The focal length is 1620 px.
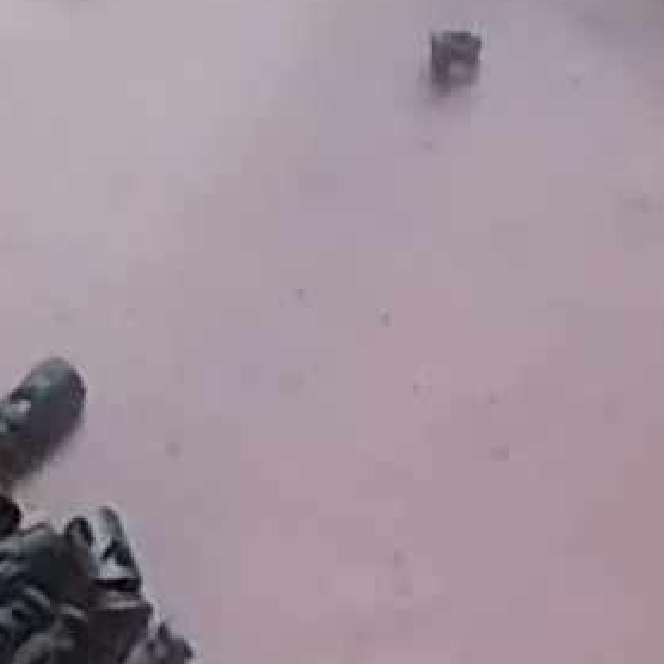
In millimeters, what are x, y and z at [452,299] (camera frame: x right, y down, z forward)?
(30, -8, 406)

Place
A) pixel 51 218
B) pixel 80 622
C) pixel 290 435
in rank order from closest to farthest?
pixel 80 622
pixel 290 435
pixel 51 218

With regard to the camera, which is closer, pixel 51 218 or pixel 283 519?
pixel 283 519

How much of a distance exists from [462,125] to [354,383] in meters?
0.086

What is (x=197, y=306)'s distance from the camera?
1.362ft

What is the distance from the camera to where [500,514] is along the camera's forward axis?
0.369 metres

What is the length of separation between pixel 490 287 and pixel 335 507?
70 mm

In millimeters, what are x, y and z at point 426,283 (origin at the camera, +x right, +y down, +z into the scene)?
(24, -12, 410)

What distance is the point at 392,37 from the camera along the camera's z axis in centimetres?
46.3

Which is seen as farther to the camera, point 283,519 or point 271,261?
point 271,261

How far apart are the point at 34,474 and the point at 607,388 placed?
136mm

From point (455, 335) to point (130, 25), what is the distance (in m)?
0.149

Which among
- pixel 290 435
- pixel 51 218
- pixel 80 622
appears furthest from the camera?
pixel 51 218

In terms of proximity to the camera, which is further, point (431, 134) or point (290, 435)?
point (431, 134)

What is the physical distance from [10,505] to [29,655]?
40 millimetres

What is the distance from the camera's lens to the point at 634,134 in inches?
16.99

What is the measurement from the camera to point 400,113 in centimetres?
44.3

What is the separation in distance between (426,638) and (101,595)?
71mm

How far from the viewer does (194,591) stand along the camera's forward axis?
1.192ft

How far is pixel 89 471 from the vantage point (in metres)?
0.385

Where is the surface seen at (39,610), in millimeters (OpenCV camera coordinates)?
(-62, 59, 354)

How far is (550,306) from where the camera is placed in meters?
0.402

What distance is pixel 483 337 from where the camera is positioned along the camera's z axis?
398mm
